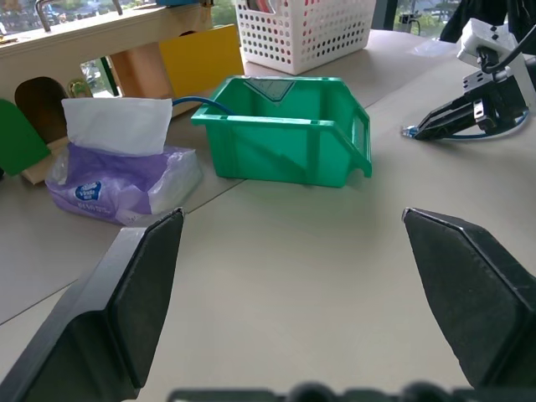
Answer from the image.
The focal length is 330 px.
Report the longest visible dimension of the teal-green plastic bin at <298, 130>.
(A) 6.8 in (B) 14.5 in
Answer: A
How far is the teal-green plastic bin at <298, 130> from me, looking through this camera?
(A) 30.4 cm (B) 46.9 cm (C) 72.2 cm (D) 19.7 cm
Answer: A
